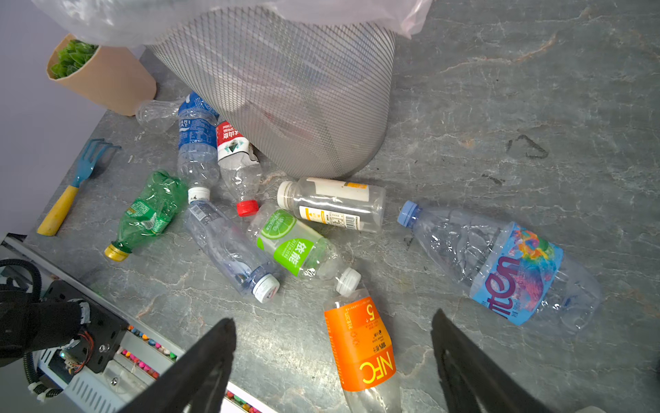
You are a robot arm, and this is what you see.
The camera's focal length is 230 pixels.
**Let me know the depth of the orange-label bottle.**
0.246 m

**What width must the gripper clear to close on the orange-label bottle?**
0.064 m

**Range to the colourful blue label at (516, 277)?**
0.238 m

